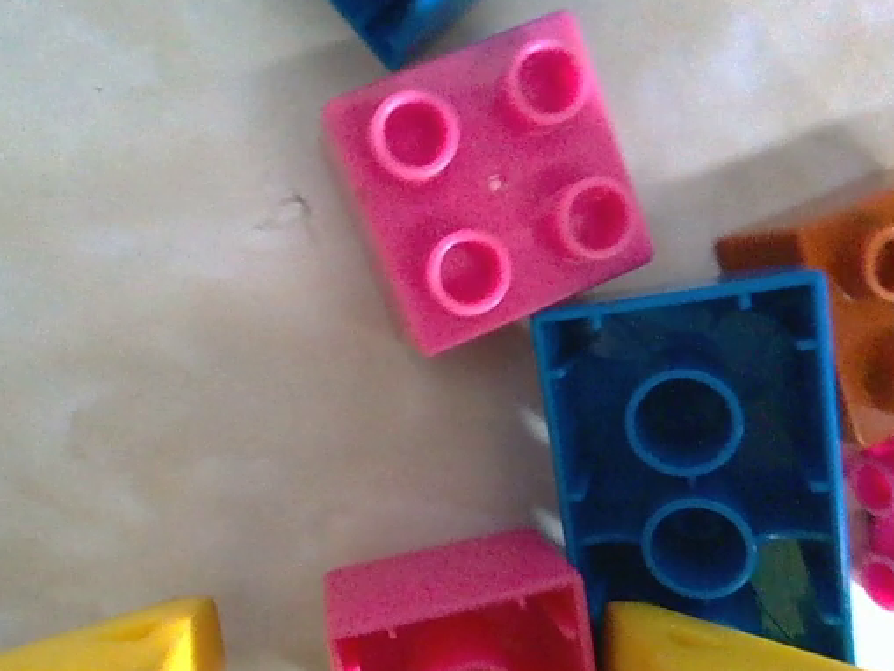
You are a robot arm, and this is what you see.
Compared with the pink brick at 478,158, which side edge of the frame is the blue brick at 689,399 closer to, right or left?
Right.
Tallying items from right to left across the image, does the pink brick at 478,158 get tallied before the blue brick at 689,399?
No.
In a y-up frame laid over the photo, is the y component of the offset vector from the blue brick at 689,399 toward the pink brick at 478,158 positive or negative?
Positive.
